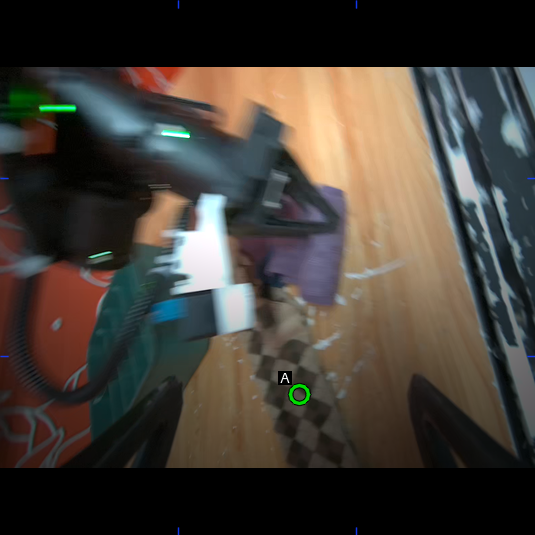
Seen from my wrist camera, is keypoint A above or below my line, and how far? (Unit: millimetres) In the tool frame, keypoint A's up/down displacement from the approach line is 128 mm down.
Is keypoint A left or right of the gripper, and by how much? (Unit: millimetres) Relative to the jaws, the side-to-side position of keypoint A is 11 mm to the right.
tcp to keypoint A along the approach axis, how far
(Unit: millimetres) Looking down the gripper's axis, the fingertips are behind keypoint A by 84 mm.
